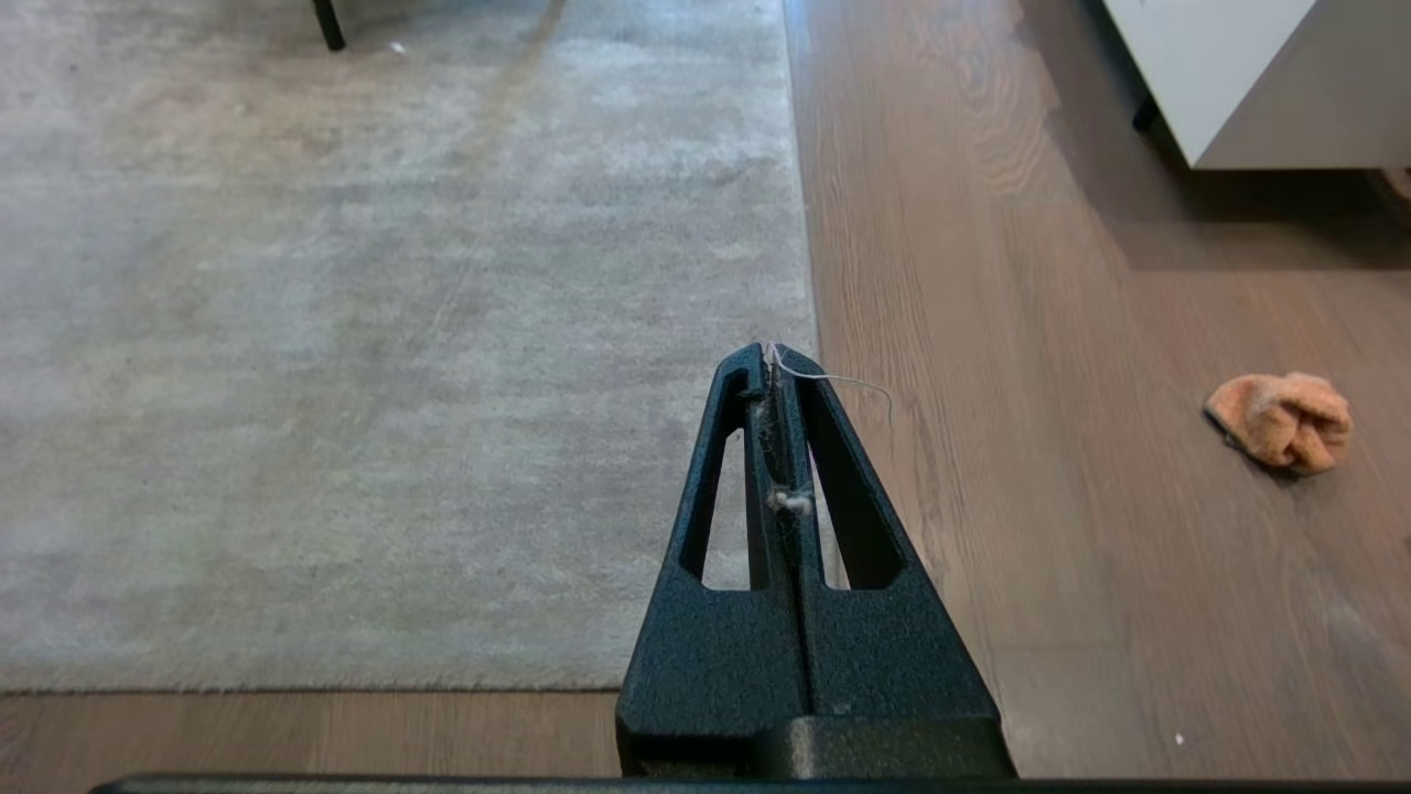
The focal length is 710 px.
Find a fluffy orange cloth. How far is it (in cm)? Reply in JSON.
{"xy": [1281, 415], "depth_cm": 75.7}
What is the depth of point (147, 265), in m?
0.938
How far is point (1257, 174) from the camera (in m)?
1.046
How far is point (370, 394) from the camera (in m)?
0.838
